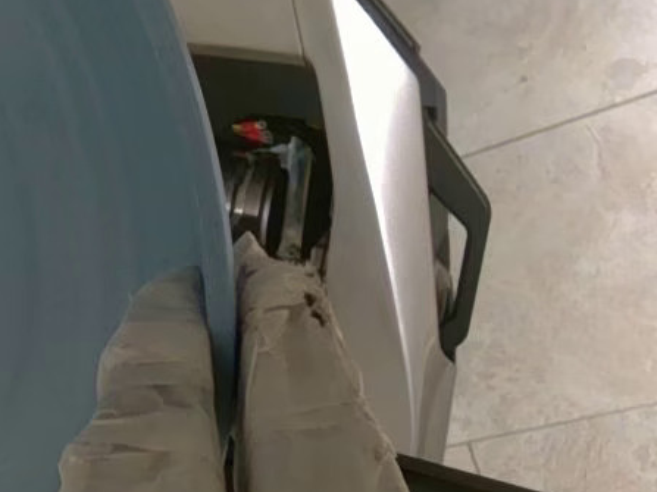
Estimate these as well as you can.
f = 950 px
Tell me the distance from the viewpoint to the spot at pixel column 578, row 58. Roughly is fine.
The spot at pixel column 578, row 58 sits about 1.05 metres away.

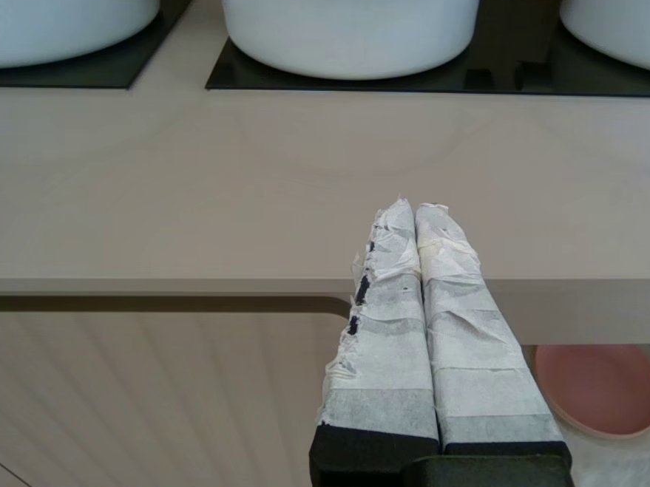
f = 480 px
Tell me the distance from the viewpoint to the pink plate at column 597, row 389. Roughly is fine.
The pink plate at column 597, row 389 sits about 0.70 metres away.

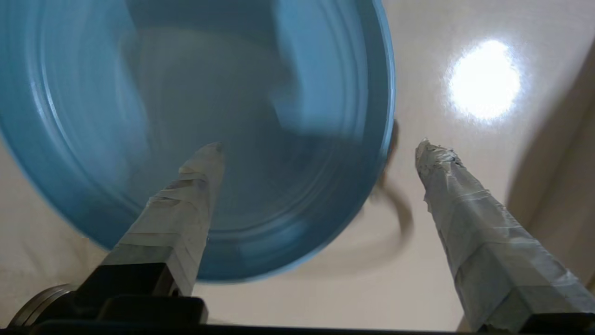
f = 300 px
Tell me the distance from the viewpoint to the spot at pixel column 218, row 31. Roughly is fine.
The spot at pixel column 218, row 31 sits about 0.16 metres away.

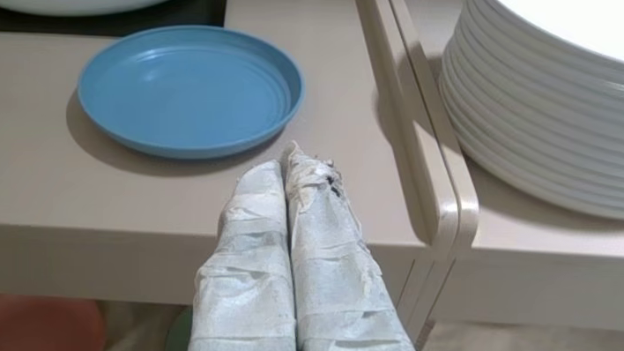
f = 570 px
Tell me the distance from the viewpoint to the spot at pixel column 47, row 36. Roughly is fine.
The spot at pixel column 47, row 36 sits about 0.55 metres away.

